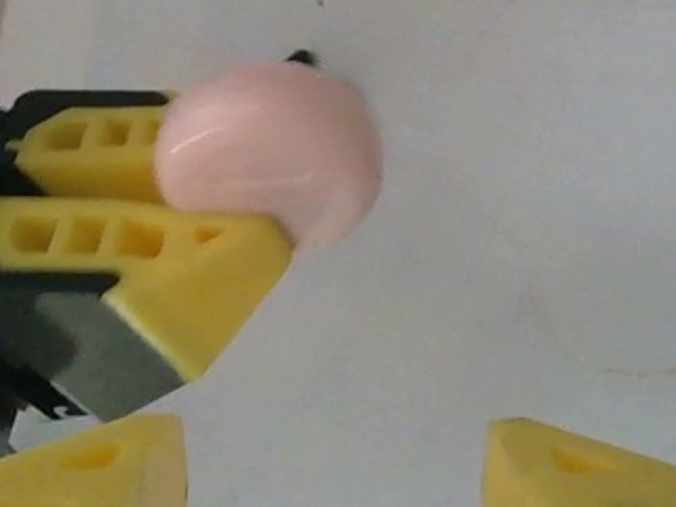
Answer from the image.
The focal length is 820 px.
1. Tell me the distance from the viewpoint to pixel (107, 414). Report lengths in centimeters. Answer in JSON.
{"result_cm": 19.9}
2. I'm trying to figure out if pixel (153, 82) or pixel (451, 414) is closer to the camera. Which? Answer in JSON.
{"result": "pixel (451, 414)"}
3. From pixel (606, 224), how far is pixel (539, 272) in centimeters? Answer in JSON.
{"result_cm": 3.2}
4. Check whether the distance from the camera to pixel (606, 224) is below 20 cm. Answer in JSON.
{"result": false}
5. Need depth of pixel (539, 272) from the camera. Report lengths in centimeters. Answer in JSON.
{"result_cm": 31.3}
6. For this image, determine the depth of pixel (583, 501). Report lengths in centimeters. Answer in JSON.
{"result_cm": 7.3}
7. does the camera sit more than 48 cm from pixel (464, 180)
Answer in JSON.
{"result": false}
